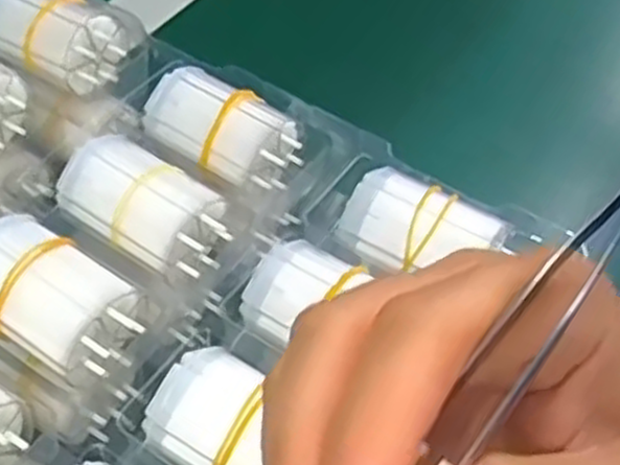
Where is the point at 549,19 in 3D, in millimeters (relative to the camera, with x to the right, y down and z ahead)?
(257, -228, 888)

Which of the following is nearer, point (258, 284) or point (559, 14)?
point (258, 284)

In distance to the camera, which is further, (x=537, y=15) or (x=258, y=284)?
(x=537, y=15)

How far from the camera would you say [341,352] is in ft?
0.483

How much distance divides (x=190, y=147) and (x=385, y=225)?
0.087 metres

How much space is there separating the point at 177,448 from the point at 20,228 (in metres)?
0.098

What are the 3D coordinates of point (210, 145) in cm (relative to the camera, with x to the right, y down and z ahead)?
(-3.9, -3.4, 32.5)

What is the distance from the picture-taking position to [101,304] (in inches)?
10.59

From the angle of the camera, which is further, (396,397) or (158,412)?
(158,412)

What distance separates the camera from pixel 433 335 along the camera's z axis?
14.1 cm

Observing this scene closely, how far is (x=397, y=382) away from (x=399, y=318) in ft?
0.039

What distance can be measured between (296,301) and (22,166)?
6.09 inches

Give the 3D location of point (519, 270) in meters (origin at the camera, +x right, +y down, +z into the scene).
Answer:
(0.039, 0.007, 0.154)

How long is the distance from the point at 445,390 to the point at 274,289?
144 mm

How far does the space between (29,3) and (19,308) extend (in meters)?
0.158

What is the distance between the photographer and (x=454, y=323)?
0.467ft

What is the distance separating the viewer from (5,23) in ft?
1.185

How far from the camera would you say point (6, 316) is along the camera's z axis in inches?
10.44

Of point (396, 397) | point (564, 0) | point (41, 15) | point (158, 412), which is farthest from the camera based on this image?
point (564, 0)

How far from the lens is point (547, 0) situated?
34.37 inches

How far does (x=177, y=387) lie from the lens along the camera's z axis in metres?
0.249

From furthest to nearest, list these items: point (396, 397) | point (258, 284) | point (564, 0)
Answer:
point (564, 0)
point (258, 284)
point (396, 397)

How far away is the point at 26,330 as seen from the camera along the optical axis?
264 millimetres
